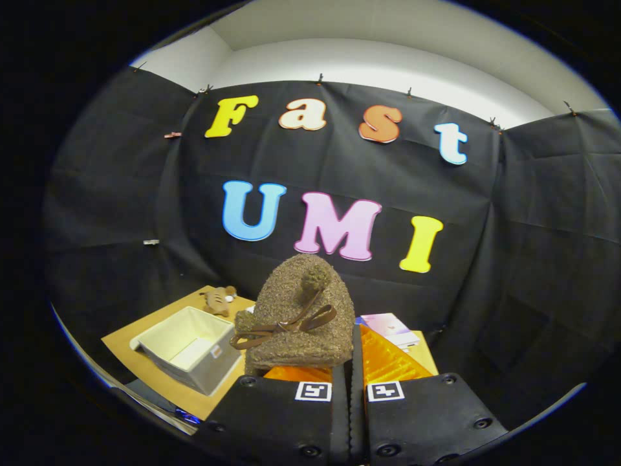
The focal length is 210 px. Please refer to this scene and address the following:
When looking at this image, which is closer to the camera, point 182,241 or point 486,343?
point 486,343

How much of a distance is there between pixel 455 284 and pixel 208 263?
4.443 ft

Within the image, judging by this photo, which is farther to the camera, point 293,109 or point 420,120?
point 293,109

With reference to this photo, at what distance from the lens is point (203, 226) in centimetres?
107.2

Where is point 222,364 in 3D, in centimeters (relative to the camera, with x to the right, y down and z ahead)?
(-27.1, 40.4, 44.4)

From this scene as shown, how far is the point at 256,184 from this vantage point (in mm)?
979

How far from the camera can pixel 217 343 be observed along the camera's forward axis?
0.44 metres

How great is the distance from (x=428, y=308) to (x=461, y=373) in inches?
19.89

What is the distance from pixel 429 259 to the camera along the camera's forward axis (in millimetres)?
877

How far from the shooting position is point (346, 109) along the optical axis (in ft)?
2.81

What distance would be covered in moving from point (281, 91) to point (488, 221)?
135.5 cm

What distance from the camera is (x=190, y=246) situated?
3.708 ft

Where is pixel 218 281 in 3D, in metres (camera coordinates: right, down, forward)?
(-0.542, 0.304, 1.116)

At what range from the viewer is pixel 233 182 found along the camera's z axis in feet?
3.27

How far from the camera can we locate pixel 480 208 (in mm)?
798

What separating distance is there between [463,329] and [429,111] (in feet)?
4.34

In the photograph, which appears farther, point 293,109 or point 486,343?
point 293,109

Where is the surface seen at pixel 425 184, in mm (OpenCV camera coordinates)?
(510, -260, 840)

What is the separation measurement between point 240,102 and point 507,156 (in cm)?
149.0

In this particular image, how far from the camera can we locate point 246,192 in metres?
0.99

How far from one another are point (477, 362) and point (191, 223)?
1.74m
